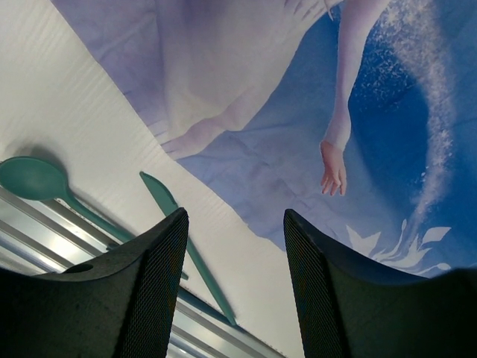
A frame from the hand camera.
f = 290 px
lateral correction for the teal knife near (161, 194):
6.2 centimeters left
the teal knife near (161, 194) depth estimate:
24.0 centimeters
